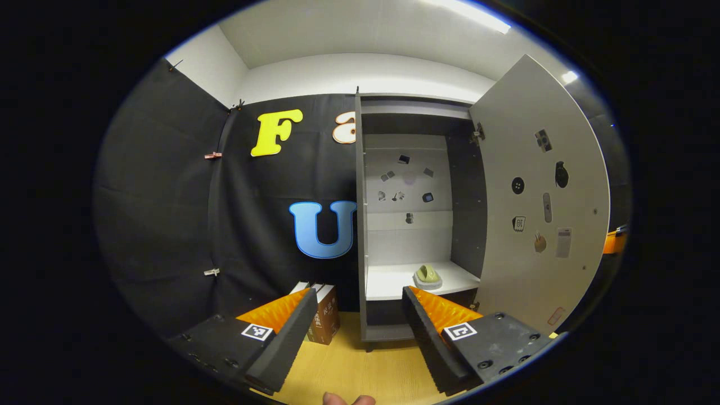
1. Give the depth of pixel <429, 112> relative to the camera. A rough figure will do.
44 centimeters
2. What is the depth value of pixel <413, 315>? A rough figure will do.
10 centimeters
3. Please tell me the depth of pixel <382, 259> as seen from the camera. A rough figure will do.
71 centimeters
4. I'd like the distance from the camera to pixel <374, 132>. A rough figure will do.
68 centimeters
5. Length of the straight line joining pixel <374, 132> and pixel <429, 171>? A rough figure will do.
30 centimeters
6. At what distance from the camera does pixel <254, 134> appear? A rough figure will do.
81 centimeters
